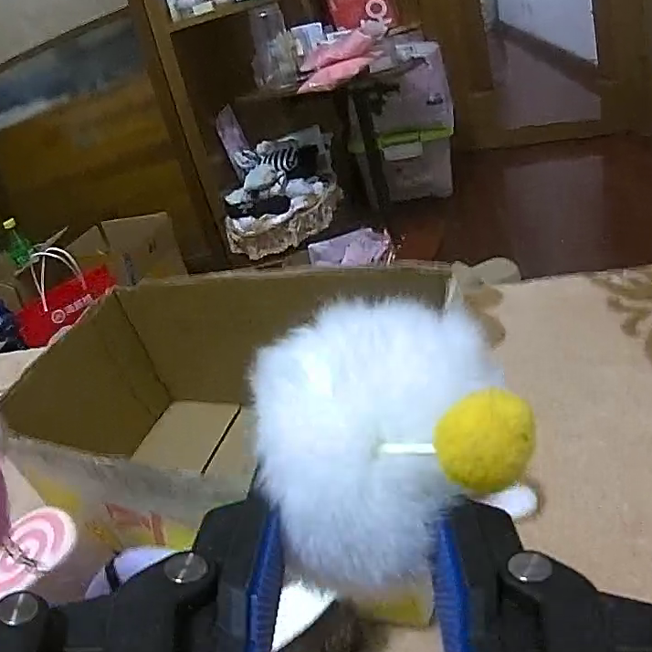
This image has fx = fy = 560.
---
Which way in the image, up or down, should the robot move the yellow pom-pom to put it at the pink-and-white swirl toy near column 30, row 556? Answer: Down
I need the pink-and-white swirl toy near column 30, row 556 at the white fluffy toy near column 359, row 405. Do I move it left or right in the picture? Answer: Right
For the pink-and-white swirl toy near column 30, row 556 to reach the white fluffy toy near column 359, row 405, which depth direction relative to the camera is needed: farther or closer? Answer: Closer
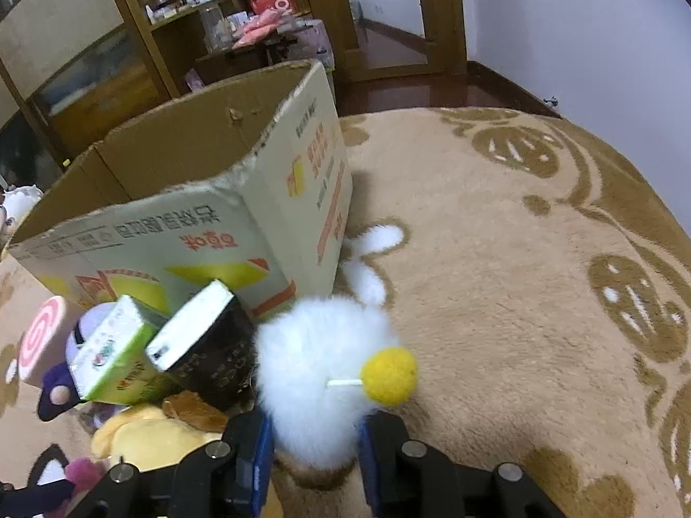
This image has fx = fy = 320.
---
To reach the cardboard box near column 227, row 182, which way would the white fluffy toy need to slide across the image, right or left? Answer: Left
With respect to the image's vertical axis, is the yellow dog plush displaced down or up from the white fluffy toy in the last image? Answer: Down
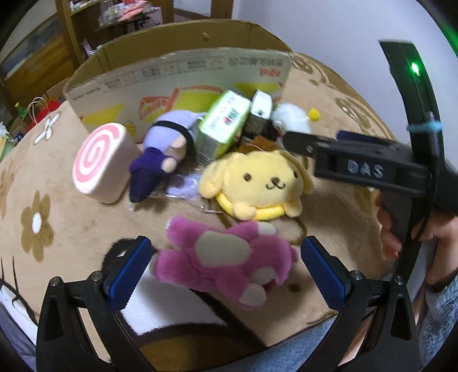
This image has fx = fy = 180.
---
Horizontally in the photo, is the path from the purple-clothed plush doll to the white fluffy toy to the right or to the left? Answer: Right
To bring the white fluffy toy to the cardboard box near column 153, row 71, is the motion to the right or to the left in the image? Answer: Left
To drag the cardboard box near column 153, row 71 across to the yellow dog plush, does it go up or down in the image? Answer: Down
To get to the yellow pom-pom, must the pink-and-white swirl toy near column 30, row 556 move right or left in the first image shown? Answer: Right
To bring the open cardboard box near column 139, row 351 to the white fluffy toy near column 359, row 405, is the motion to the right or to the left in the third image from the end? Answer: Right
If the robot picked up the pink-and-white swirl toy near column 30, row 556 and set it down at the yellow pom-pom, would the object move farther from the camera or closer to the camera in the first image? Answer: Closer
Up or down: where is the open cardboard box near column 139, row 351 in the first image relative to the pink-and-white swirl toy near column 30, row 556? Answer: Up
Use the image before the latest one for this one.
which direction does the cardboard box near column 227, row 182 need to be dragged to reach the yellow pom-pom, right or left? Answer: Right
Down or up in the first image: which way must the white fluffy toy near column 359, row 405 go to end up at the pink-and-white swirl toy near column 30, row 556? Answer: Down
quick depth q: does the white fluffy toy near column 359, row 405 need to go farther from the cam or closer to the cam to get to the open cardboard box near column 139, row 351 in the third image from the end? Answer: Farther
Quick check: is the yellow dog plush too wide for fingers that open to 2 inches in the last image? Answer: Yep
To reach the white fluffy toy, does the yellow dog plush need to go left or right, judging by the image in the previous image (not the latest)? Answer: Right
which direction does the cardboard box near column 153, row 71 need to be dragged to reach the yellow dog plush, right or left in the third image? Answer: Right
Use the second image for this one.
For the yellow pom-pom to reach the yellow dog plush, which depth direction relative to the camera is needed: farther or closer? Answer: Farther
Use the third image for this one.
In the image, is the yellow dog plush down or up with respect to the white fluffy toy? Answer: Down
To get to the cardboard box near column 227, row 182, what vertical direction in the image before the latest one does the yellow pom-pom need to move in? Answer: Up
